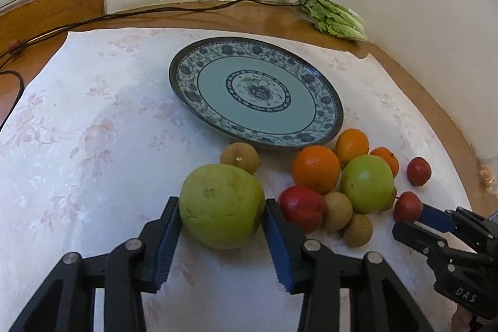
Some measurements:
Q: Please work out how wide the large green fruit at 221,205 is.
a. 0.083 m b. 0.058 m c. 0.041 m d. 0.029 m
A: c. 0.041 m
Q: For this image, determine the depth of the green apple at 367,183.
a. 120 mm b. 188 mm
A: a. 120 mm
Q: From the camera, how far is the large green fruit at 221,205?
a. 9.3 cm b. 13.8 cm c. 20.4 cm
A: a. 9.3 cm
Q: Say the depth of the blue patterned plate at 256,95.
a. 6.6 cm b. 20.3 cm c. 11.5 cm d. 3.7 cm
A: b. 20.3 cm
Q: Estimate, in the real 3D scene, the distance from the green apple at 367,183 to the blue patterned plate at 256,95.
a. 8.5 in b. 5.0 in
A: b. 5.0 in
